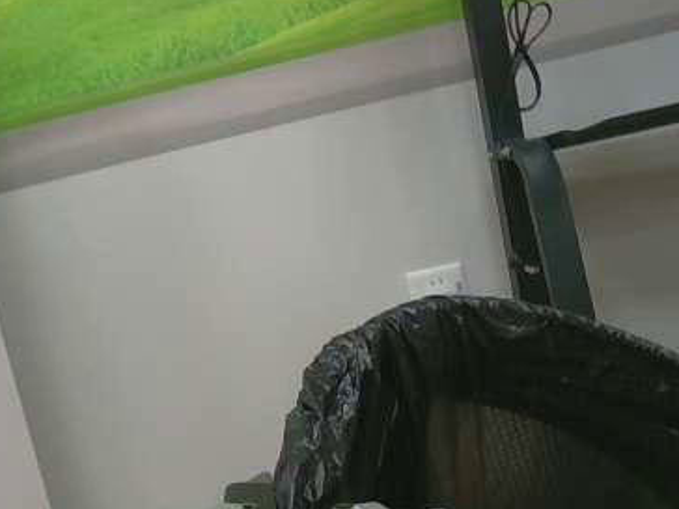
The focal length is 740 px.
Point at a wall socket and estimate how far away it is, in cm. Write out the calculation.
Location: (435, 280)
Edges: (407, 284), (462, 277)
Span in pixels = √((462 - 407)² + (284 - 277)²) = 55 px
Physical span ≈ 8.5 cm
Distance from the camera = focal length × physical span / span in pixels = 740 × 8.5 / 55 = 114.4 cm
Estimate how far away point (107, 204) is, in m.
1.099
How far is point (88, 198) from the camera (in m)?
1.099
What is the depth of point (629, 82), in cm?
105.7
